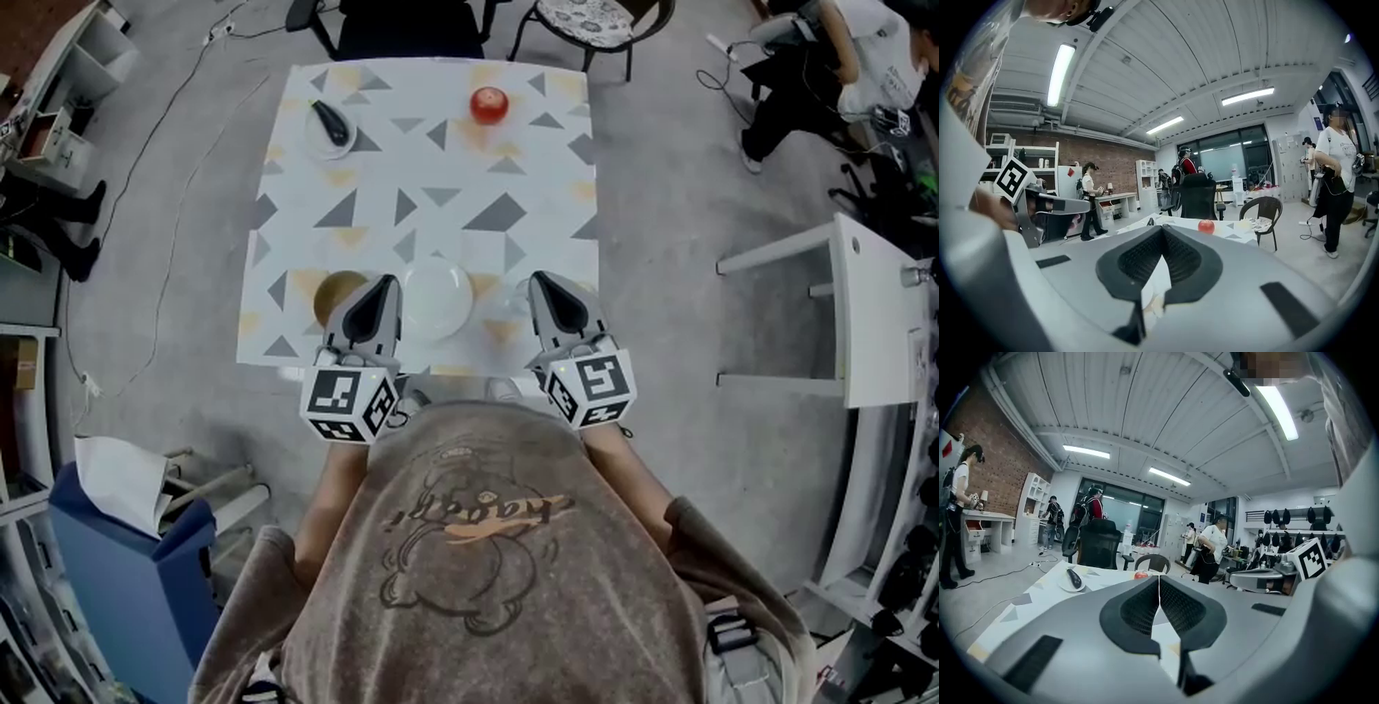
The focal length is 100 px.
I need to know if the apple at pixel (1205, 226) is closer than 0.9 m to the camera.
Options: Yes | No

Yes

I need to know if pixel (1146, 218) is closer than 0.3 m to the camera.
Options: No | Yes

No

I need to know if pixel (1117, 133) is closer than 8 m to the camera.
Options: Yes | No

Yes

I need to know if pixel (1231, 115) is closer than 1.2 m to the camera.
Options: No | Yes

No

